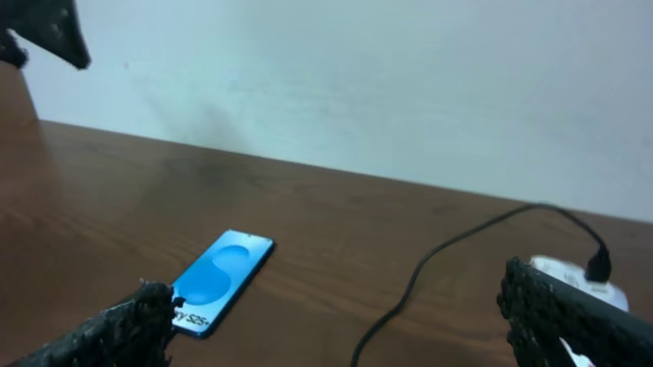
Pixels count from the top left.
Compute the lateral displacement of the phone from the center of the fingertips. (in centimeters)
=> left: 12.3 cm
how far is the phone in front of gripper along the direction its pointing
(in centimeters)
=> 20.7 cm
